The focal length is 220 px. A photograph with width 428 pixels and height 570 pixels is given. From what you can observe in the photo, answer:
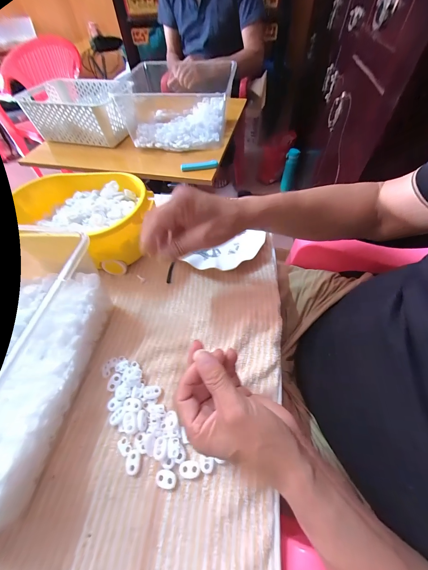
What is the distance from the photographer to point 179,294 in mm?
375

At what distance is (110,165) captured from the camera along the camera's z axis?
0.622 m

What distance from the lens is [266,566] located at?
0.205 metres

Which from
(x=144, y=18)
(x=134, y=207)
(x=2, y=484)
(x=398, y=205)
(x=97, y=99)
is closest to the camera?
(x=2, y=484)

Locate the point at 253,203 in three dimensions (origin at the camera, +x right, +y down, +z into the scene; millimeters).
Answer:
(49, -102, 282)

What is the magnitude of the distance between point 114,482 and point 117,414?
65mm

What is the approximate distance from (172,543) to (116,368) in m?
0.186

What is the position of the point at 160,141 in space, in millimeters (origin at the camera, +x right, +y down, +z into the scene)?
(-154, -414, 645)

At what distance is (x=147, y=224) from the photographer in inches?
10.17

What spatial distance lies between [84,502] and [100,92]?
1.024 metres

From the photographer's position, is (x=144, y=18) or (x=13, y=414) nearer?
(x=13, y=414)

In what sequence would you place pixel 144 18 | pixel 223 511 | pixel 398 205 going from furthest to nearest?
pixel 144 18, pixel 398 205, pixel 223 511

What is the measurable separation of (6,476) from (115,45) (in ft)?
7.201

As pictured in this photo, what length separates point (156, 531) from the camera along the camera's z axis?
0.734 feet

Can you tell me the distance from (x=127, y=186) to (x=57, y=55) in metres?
1.186

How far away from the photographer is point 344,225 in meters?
0.334

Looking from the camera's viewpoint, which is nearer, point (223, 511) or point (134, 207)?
point (223, 511)

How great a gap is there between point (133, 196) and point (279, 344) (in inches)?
14.07

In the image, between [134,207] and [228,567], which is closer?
[228,567]

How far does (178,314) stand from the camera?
0.357 meters

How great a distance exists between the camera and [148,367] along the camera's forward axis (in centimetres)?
30.9

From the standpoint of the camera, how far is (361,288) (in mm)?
414

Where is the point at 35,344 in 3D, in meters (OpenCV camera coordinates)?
(-0.227, 0.076, 0.285)
